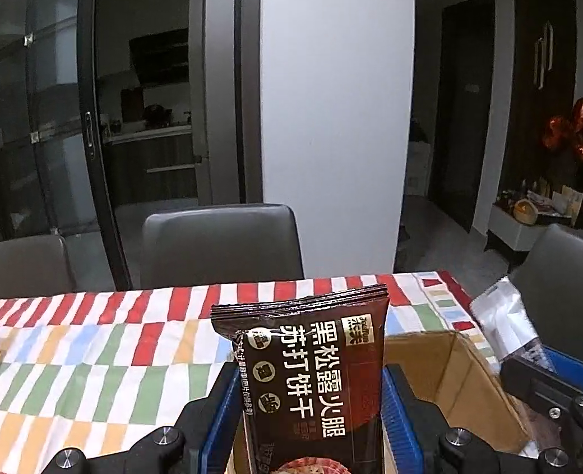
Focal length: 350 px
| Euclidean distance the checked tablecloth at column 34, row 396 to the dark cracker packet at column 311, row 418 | 0.538 m. |
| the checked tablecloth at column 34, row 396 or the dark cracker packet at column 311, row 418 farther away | The checked tablecloth. |
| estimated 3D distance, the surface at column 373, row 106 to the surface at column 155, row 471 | 1.398 m. |
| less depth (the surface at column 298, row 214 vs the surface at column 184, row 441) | The surface at column 184, row 441. |
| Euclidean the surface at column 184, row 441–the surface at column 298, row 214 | 1.395 m. |
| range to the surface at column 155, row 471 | 0.060 m. |
